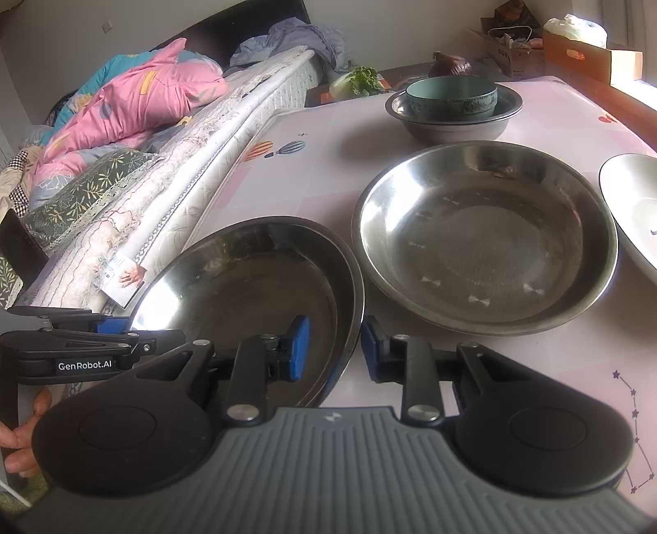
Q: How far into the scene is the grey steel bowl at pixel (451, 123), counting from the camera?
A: 10.6 in
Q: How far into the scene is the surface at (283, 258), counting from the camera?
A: 8.4 in
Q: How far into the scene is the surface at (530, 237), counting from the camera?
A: 8.1 in
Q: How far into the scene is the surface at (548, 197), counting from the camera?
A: 8.2 in
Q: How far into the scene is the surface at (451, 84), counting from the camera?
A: 13.8 in
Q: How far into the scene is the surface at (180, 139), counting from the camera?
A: 20.0 in
